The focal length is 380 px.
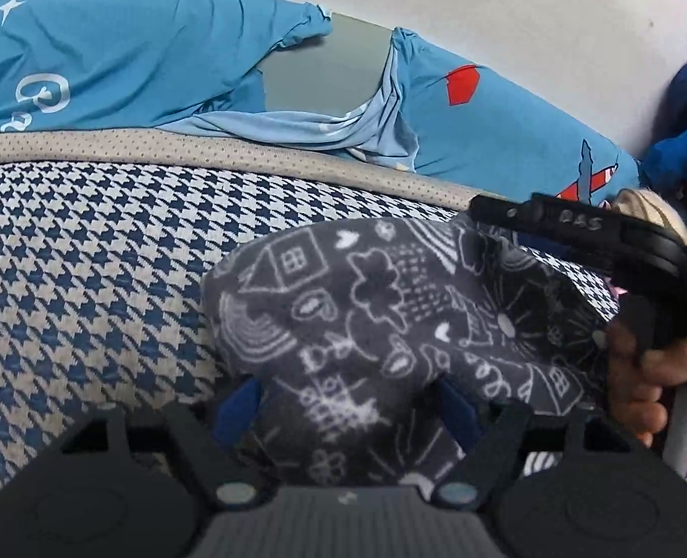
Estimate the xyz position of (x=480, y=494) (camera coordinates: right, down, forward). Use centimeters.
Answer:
(2.4, 3.8, 5.6)

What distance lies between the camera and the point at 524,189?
0.490 metres

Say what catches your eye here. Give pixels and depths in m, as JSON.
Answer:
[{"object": "blue printed sheet", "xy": [111, 64], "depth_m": 0.275}]

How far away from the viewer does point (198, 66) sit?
0.998ft

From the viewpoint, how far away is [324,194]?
1.180ft

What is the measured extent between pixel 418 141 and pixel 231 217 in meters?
0.240

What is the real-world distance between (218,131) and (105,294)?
0.199 metres

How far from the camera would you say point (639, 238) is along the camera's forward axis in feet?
0.457

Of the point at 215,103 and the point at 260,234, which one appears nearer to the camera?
the point at 260,234

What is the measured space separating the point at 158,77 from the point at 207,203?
0.150 metres

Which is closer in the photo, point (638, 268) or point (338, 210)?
point (638, 268)

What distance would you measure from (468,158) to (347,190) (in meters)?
0.178

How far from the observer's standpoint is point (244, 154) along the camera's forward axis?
343mm

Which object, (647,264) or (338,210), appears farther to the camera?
(338,210)

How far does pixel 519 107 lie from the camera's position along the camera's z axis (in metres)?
0.429

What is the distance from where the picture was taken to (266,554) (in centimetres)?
4.4

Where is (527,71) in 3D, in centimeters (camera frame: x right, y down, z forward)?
(27.4, -31.6, 45.5)

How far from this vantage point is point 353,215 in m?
0.349
